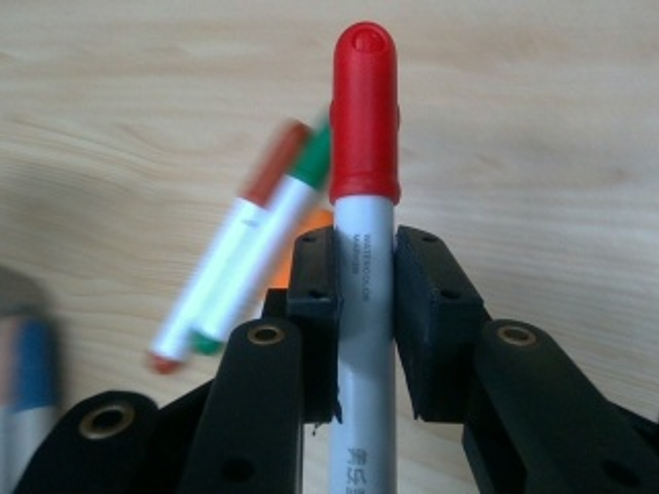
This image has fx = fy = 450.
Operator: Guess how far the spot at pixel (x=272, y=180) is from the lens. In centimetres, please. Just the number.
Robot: 21.0
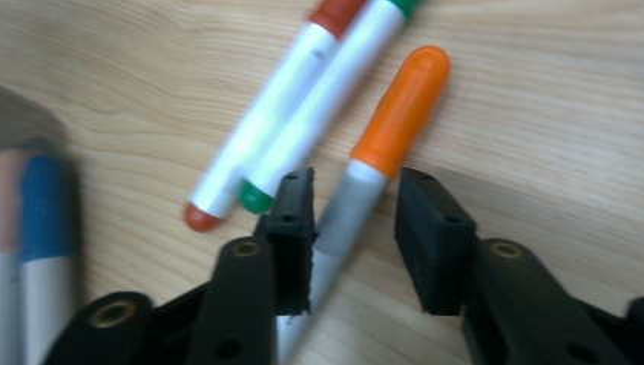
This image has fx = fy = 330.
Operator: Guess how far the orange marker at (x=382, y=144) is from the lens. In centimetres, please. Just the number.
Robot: 11.1
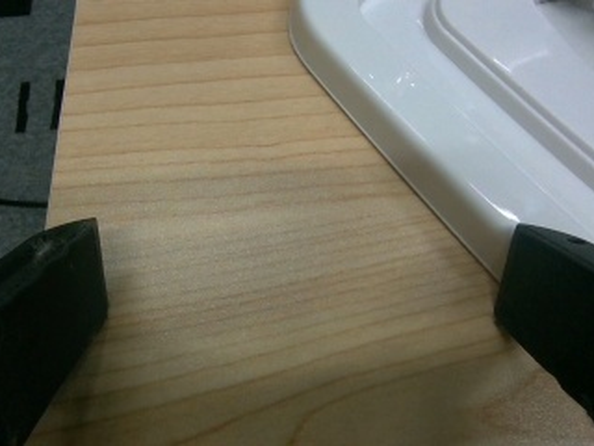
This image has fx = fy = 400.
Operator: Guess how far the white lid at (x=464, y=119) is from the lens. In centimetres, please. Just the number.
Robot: 11.2
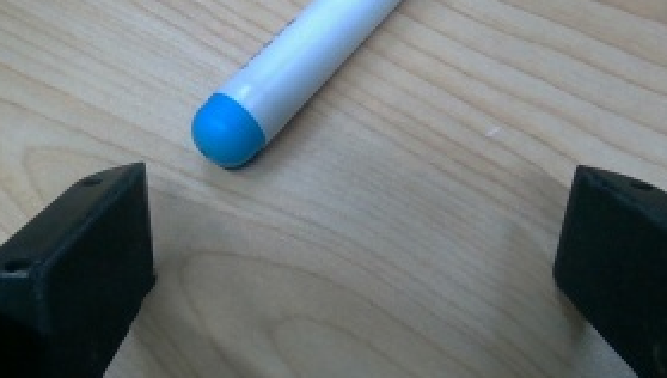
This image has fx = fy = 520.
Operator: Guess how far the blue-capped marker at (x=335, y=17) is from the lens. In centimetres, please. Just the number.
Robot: 11.4
